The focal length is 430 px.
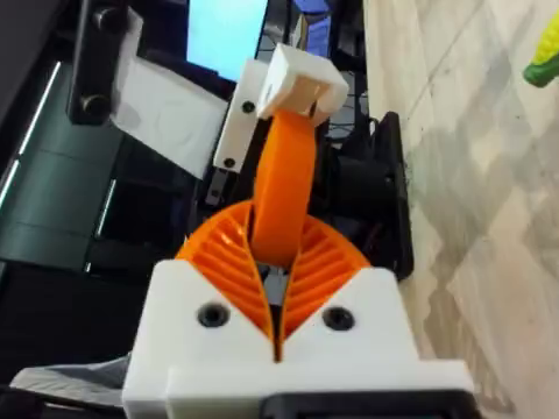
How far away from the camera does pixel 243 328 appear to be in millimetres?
127

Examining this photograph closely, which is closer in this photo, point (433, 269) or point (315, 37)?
point (433, 269)

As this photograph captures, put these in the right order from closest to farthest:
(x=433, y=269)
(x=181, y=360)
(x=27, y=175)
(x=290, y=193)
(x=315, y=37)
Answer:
(x=181, y=360) < (x=290, y=193) < (x=433, y=269) < (x=315, y=37) < (x=27, y=175)

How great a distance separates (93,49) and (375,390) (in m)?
0.291

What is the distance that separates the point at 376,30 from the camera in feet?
2.068

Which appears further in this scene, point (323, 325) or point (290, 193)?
point (290, 193)

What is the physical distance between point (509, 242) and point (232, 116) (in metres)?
0.195

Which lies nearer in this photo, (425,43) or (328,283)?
(328,283)

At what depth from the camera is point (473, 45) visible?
370 millimetres

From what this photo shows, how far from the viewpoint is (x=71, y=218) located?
392.5 cm

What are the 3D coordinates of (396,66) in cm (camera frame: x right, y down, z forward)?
(14.3, -17.5, 52.6)

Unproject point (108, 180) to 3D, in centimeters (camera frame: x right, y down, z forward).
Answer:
(-166.0, -27.8, 407.7)

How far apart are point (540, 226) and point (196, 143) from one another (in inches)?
8.86

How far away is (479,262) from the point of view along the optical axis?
0.305 m

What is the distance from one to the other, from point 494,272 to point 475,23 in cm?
22.2

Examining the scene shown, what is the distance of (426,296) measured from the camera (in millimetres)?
361

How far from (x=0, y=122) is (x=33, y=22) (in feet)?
2.398

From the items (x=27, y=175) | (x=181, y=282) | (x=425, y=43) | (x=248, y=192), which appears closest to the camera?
(x=181, y=282)

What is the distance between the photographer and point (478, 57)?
0.358 meters

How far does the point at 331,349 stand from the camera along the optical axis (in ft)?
0.394

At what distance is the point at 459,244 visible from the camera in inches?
13.01

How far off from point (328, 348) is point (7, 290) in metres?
1.937

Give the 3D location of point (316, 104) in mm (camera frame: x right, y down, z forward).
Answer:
(18, -52, 212)
